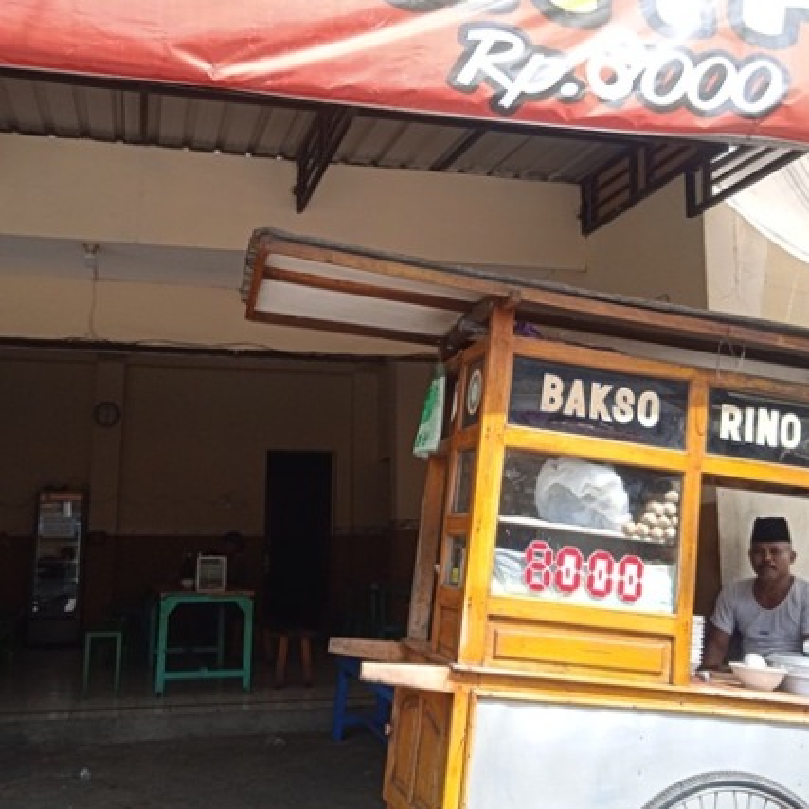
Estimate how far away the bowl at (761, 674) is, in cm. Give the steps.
Opposite edges: (729, 667), (785, 676)
Real size ≈ 16.1 cm
Size in the image = √((785 − 729)² + (676 − 667)²) = 57 px
Focal length ≈ 940 px
Distance from the camera = focal length × real size ÷ size in the image = 940 × 16.1 ÷ 57 = 265.5 cm
